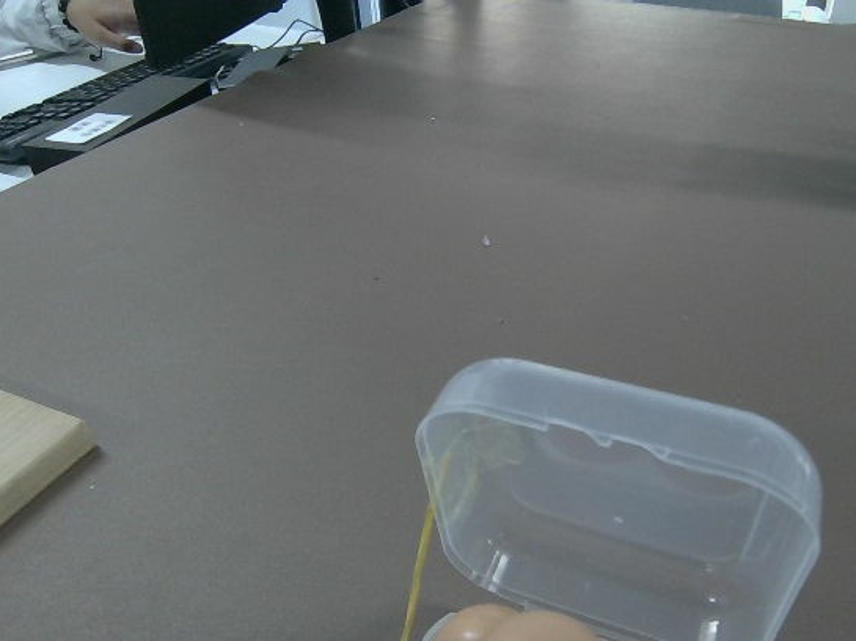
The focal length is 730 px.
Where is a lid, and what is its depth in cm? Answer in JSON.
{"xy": [641, 511], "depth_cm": 23.4}
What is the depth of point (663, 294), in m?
0.462
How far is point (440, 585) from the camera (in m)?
0.296
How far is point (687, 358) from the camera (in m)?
0.410
